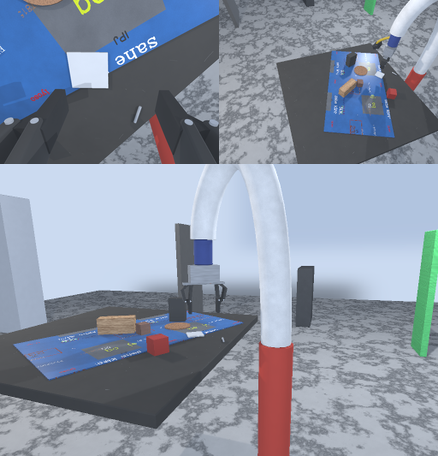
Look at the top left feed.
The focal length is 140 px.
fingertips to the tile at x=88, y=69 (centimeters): 7.4
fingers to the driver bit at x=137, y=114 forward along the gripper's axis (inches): 2.6
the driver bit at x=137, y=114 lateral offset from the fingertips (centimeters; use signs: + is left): -4.0
